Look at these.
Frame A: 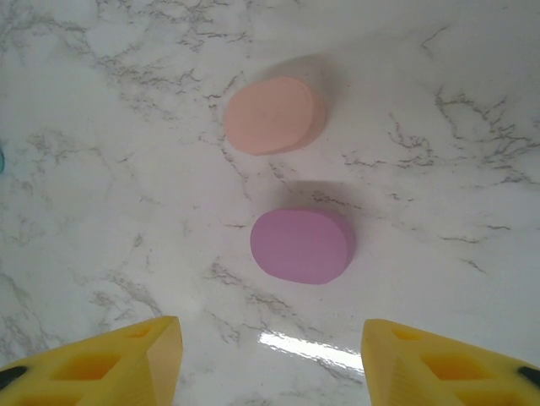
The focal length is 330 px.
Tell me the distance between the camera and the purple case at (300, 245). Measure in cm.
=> Seen from the camera, the purple case at (300, 245) lies at a depth of 18.2 centimetres.
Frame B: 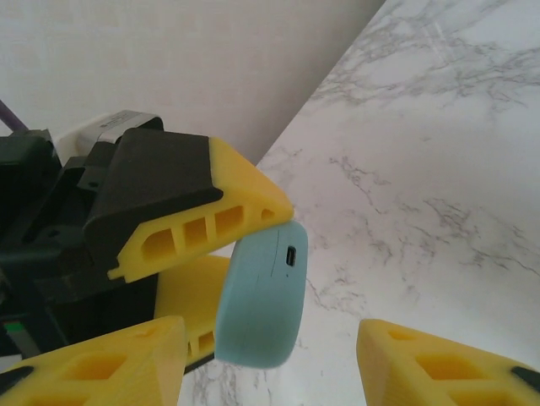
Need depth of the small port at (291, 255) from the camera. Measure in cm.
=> The depth of the small port at (291, 255) is 11.5 centimetres.
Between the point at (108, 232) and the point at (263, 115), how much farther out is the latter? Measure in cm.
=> Seen from the camera, the point at (263, 115) lies further off than the point at (108, 232) by about 46.3 centimetres.
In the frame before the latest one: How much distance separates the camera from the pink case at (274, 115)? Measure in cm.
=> The distance between the lens and the pink case at (274, 115) is 18.3 centimetres.
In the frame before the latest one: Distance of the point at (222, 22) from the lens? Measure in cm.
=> The point at (222, 22) is at a depth of 22.7 centimetres.
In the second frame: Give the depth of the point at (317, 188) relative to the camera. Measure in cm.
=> The point at (317, 188) has a depth from the camera of 36.9 centimetres.
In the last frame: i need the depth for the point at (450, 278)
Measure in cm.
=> In camera coordinates, the point at (450, 278) has a depth of 21.7 centimetres.
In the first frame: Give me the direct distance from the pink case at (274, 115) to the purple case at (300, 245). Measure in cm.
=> Between the pink case at (274, 115) and the purple case at (300, 245), the distance is 7.3 centimetres.
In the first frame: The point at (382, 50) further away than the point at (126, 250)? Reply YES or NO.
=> NO
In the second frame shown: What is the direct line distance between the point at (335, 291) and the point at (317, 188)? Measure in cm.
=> The point at (335, 291) and the point at (317, 188) sit about 13.0 centimetres from each other.
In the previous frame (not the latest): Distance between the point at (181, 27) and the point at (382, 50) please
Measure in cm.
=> Straight-line distance, the point at (181, 27) to the point at (382, 50): 15.1 centimetres.
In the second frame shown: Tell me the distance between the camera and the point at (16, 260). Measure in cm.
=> From the lens, the point at (16, 260) is about 8.3 centimetres away.
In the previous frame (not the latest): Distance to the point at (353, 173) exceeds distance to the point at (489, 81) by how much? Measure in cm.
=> The point at (353, 173) is farther from the camera than the point at (489, 81) by 3.4 centimetres.
